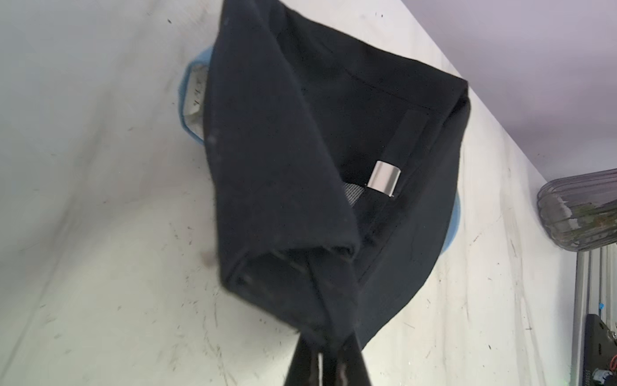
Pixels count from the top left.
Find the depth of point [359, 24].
Roughly 0.367 metres.
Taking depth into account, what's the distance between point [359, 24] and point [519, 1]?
Roughly 0.254 metres.
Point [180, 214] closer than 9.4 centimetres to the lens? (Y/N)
N.
